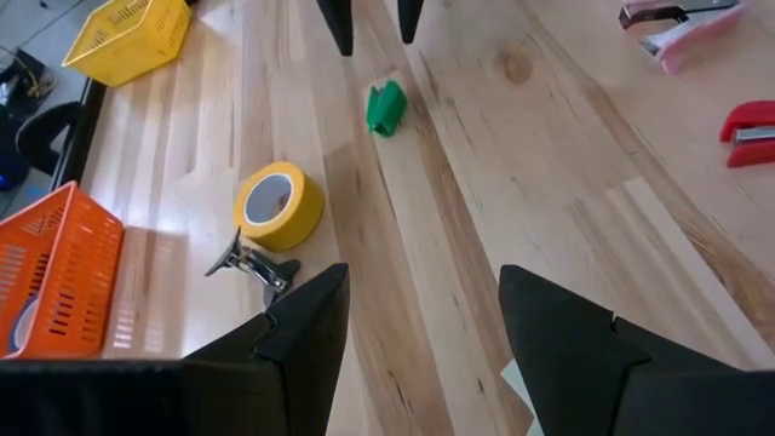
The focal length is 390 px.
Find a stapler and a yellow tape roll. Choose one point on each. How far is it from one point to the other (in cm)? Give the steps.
Stapler: at (385, 107), depth ≈ 28.1 cm
Yellow tape roll: at (280, 206), depth ≈ 27.1 cm
Offset in the image plane ≈ 10.2 cm
Depth offset = 28.1 − 27.1 = 1.0 cm
Total distance = √(offset in the image plane² + depth offset²) = √(10.2² + 1.0²) = 10.2 cm
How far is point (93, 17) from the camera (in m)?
0.541
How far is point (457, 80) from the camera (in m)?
0.283
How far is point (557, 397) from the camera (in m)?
0.077
